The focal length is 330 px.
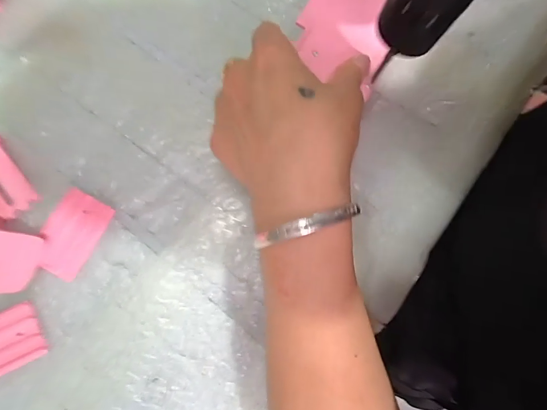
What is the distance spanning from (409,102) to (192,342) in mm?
231

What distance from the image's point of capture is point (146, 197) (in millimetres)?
235

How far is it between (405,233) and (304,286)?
0.122m

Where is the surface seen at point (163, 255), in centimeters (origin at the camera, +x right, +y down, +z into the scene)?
(-7.6, 3.5, 22.9)

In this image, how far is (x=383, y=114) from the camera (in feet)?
0.824

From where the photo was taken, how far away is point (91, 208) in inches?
9.16

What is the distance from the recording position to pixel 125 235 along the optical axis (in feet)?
0.759

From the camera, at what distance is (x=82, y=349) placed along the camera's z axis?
8.54 inches

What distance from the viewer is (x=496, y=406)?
244 millimetres

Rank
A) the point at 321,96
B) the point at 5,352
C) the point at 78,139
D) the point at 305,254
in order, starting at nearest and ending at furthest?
the point at 305,254 → the point at 321,96 → the point at 5,352 → the point at 78,139

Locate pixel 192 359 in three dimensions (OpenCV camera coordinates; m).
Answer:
(-0.052, 0.099, 0.214)

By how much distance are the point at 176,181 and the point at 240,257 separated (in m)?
0.071

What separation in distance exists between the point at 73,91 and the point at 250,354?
233 millimetres

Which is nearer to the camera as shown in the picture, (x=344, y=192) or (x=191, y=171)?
(x=344, y=192)

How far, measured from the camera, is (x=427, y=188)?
23.8cm

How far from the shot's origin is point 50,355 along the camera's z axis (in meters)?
0.215

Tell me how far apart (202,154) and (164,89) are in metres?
0.062

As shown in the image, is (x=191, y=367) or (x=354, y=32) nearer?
(x=191, y=367)

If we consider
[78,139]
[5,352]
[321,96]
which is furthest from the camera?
[78,139]

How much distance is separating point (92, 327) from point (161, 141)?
13.4 centimetres

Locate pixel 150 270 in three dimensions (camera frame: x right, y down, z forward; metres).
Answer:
(-0.083, 0.044, 0.226)

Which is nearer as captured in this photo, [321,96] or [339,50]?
[321,96]

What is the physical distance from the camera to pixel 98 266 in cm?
22.7
